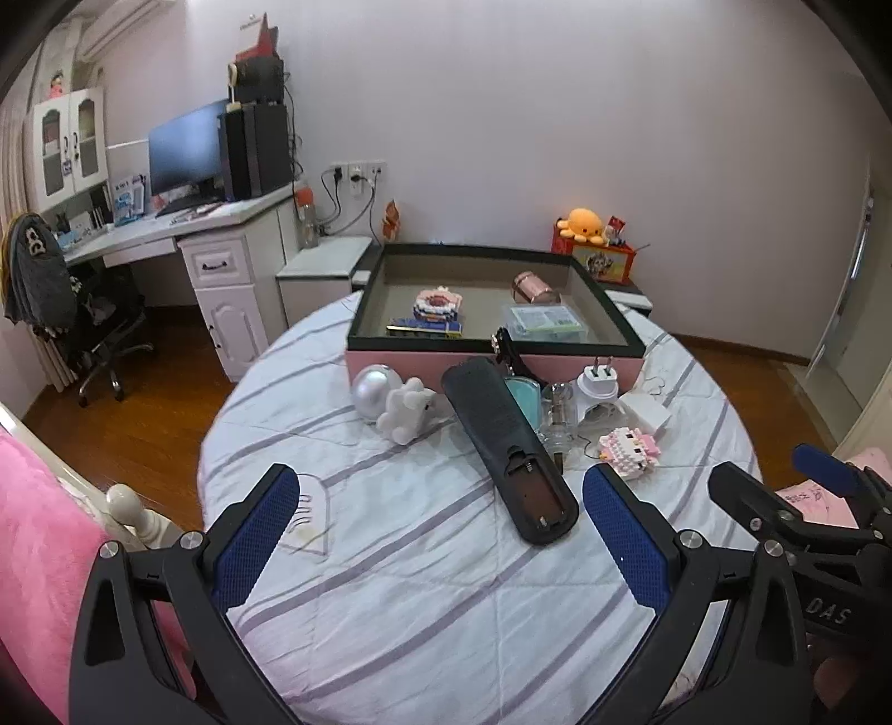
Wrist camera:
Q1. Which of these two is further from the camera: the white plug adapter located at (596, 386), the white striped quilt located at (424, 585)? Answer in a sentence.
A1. Between the white striped quilt located at (424, 585) and the white plug adapter located at (596, 386), the one that lies farther from the camera is the white plug adapter.

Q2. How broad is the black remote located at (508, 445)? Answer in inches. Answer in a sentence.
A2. The breadth of the black remote located at (508, 445) is about 1.7 in.

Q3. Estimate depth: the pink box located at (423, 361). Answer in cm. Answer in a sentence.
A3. From where the picture was taken, the pink box located at (423, 361) is about 29.5 cm away.

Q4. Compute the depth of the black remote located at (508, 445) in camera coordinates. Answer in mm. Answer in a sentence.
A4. From the viewpoint of this photo, the black remote located at (508, 445) is 234 mm away.

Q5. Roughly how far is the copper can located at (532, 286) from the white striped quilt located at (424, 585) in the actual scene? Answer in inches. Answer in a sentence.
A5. distance from the copper can located at (532, 286) to the white striped quilt located at (424, 585) is roughly 13.4 in

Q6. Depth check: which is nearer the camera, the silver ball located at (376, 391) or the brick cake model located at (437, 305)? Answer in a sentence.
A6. Comparing the silver ball located at (376, 391) and the brick cake model located at (437, 305), the smaller distance from the camera belongs to the silver ball.

